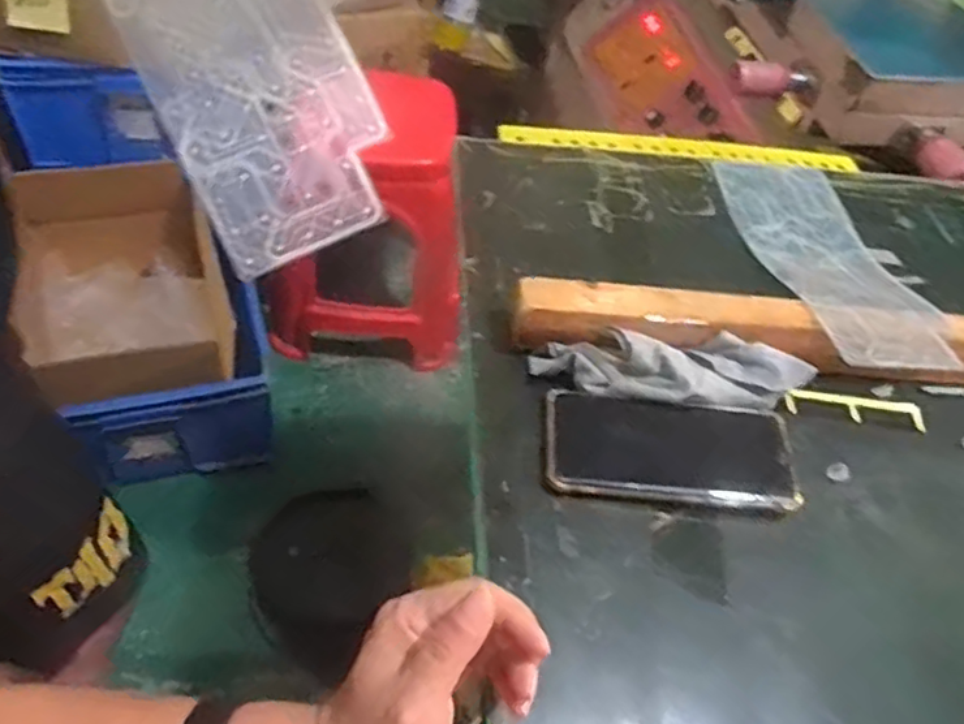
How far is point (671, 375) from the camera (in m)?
0.523
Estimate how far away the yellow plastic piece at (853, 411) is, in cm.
56.9
